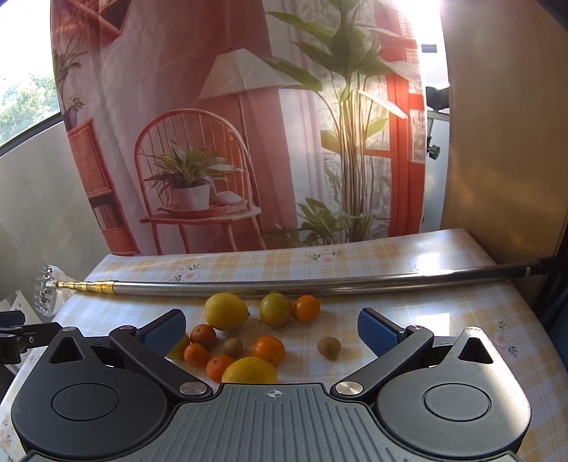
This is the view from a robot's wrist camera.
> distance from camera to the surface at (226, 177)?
787 mm
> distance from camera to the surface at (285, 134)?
682 mm
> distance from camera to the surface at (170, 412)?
49 mm
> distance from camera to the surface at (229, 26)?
515 mm
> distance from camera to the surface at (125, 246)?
1029 mm
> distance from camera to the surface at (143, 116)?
703 mm
